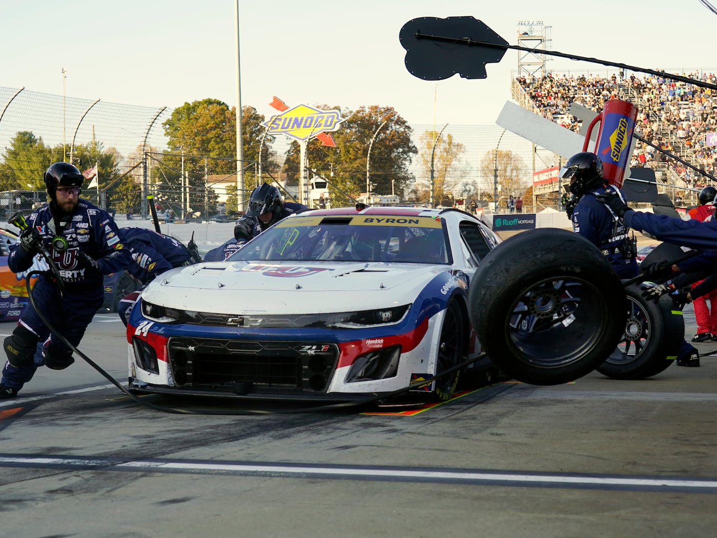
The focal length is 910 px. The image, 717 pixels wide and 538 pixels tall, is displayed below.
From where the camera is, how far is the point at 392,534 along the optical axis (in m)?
2.96

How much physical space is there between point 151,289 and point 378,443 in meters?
2.13

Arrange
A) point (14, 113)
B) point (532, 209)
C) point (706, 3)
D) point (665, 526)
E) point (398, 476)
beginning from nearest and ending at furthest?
1. point (665, 526)
2. point (398, 476)
3. point (706, 3)
4. point (14, 113)
5. point (532, 209)

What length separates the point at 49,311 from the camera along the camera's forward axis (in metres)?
6.26

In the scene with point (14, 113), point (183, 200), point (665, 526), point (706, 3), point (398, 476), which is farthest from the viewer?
point (183, 200)

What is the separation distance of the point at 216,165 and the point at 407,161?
797 centimetres

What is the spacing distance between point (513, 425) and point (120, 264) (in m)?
3.00

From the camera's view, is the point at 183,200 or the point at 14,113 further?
the point at 183,200

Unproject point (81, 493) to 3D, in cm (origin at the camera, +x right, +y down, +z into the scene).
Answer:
(-107, 86, 351)

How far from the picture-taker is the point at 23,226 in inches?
242

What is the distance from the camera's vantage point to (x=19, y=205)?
19635mm

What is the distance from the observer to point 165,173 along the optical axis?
23.9 meters

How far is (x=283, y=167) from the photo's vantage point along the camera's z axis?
2999cm

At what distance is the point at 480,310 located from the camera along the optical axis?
414 cm

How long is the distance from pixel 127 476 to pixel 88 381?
12.0 ft

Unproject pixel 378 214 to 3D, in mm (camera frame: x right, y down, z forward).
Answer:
(149, -411, 6898)

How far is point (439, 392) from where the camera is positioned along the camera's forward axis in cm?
549

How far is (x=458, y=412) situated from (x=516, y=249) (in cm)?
150

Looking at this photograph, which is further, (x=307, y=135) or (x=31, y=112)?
(x=307, y=135)

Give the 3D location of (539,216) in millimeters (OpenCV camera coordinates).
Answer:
(6513, -1902, 32835)

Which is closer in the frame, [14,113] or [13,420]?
[13,420]

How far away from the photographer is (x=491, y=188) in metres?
28.6

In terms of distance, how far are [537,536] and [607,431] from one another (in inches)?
74.3
